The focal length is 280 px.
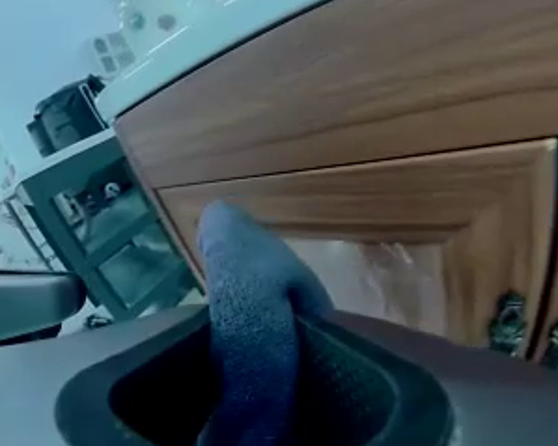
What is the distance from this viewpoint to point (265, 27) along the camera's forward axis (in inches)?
4.22

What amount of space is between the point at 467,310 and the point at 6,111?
329.1 cm

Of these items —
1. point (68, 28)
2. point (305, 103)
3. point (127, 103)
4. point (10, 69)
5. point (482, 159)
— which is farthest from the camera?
point (68, 28)

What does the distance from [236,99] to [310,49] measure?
0.05m

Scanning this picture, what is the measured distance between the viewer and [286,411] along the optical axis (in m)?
0.10

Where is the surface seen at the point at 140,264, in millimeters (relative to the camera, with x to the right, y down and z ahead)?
(-635, 208, 1241)

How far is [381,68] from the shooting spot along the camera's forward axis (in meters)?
0.10

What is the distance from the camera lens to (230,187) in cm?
18.4

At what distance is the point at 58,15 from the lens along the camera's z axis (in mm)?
2199

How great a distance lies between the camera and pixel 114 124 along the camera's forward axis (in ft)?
0.69

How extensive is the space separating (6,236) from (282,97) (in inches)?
120.04

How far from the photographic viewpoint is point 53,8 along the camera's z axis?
212.3 centimetres

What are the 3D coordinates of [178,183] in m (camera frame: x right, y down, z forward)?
(-0.080, -0.030, 0.214)

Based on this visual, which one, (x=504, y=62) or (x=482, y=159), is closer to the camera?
(x=504, y=62)

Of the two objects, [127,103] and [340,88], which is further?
[127,103]

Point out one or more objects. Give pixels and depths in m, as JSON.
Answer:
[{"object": "doors", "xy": [460, 223], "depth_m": 0.121}]

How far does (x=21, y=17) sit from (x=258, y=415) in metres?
3.89

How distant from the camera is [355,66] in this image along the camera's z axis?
0.330 feet
